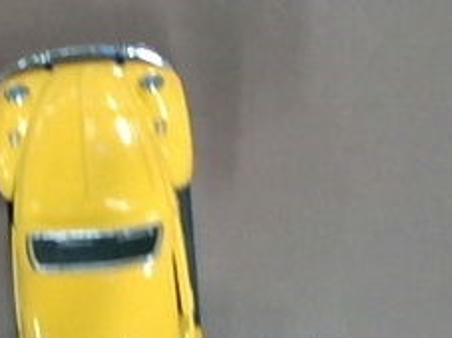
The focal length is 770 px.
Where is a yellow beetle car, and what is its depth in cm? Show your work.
Location: (86, 120)
Opposite edges: (14, 275), (193, 259)
Apparent span = sqrt((193 - 14)**2 + (275 - 259)**2) = 180 px
Real span ~ 4.0 cm
Depth = focal length * real span / apparent span = 770 * 4.0 / 180 = 17.1 cm
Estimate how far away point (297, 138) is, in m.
0.196
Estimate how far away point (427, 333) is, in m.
0.204
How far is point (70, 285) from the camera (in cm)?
16.4
